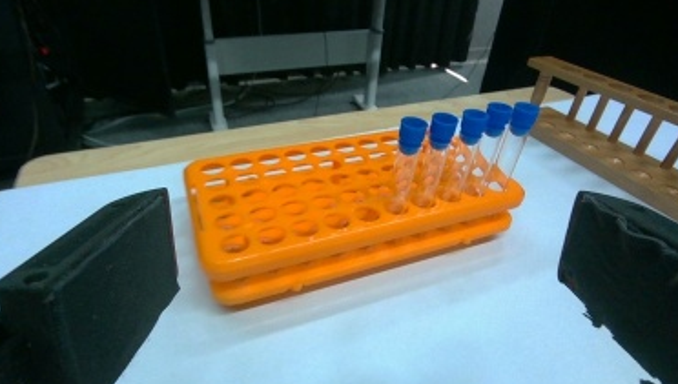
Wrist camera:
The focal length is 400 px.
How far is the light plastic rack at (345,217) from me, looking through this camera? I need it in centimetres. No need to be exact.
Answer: 27 cm.
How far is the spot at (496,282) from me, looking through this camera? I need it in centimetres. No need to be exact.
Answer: 29 cm.
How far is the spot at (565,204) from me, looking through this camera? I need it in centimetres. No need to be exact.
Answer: 38 cm.
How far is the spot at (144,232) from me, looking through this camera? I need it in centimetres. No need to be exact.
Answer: 8 cm.
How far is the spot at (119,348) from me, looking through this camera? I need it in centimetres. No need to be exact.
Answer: 7 cm.
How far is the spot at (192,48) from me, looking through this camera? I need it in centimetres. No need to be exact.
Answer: 203 cm.
